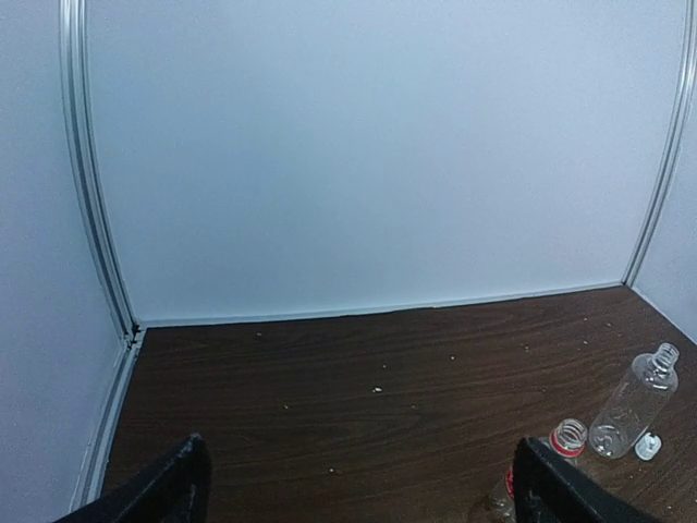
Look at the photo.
With respect to the fingers, the bottle at pixel (647, 386) is located on the right.
In the pointing direction, the distance still to close between the jaws and the bottle at pixel (647, 386) is 17.4 centimetres.
